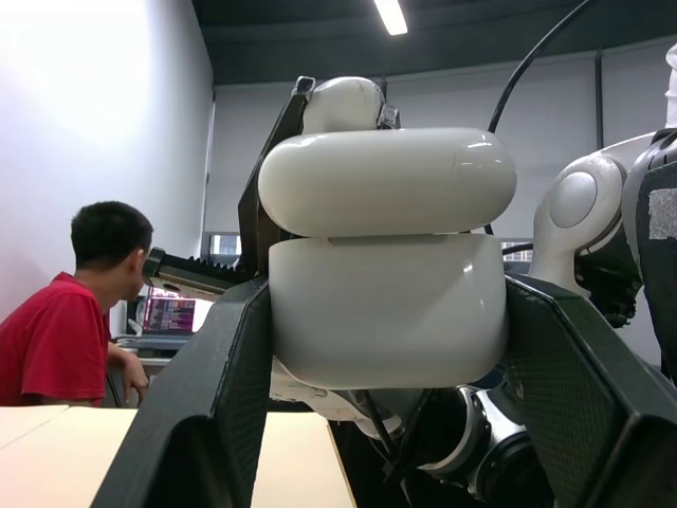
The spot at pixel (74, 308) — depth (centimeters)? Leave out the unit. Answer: 90.9
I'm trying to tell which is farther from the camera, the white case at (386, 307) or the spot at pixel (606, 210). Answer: spot at pixel (606, 210)
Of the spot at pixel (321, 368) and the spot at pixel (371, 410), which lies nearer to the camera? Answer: spot at pixel (321, 368)
